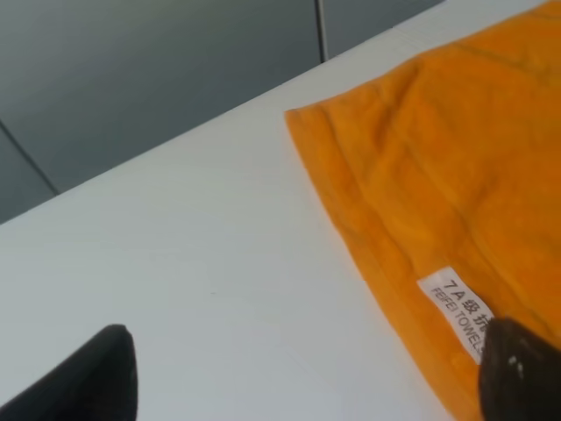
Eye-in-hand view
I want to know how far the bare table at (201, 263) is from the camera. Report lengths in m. 0.45 metres
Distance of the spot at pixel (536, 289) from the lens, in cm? 39 centimetres
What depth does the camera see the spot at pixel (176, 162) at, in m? 0.52 metres
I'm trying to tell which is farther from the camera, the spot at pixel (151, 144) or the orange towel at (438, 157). the spot at pixel (151, 144)
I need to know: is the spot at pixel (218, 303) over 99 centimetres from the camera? no
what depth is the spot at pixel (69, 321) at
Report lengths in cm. 44 centimetres
